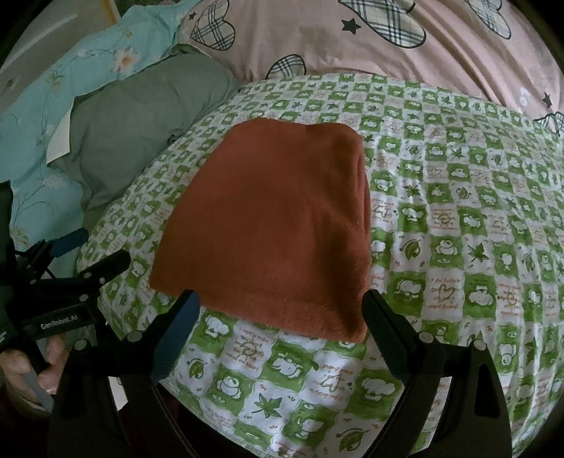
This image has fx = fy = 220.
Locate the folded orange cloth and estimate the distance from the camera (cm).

<271, 226>, 20 cm

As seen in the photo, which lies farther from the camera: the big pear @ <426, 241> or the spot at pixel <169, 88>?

I don't see any big pear in this image.

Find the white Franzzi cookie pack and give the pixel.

This image doesn't seem to have a white Franzzi cookie pack in it.

